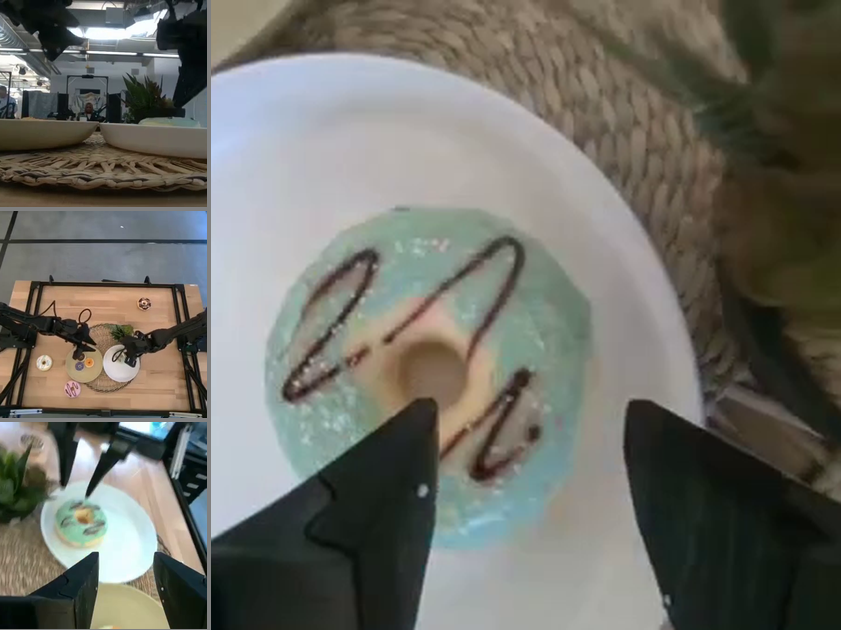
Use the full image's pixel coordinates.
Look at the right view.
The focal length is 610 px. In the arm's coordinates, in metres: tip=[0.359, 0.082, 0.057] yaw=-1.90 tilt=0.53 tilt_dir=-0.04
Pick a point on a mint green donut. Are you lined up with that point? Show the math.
Mint green donut: pixel (431, 363)
Going straight down, the gripper lands at: (550, 433)
Gap right in the image ~ -0.029 m
Gap up in the image ~ 0.017 m
Image right, in the arm's axes = (cos(yaw), sin(yaw)) = (cos(-1.90), sin(-1.90)) = (-0.323, -0.946)
Image up, in the arm's axes = (-sin(yaw), cos(yaw)) = (0.946, -0.323)
Move = gap right * image right + gap up * image up = -0.029 * (-0.323, -0.946) + 0.017 * (0.946, -0.323) = (0.025, 0.022) m
New position = tip + move = (0.359, 0.082) + (0.025, 0.022) = (0.384, 0.104) m
Length of the move = sqrt(0.025**2 + 0.022**2) = 0.033 m
Lined up (within 0.02 m)? 0.033 >= 0.02, so no
